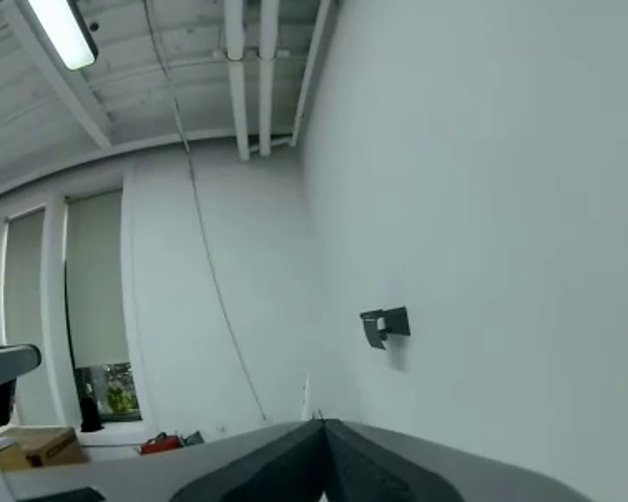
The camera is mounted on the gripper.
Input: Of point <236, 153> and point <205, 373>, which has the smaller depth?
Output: Point <205, 373>.
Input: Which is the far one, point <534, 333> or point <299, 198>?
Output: Point <299, 198>.
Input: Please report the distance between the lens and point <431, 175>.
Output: 0.62 meters.
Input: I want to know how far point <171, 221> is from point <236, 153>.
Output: 0.83 meters.
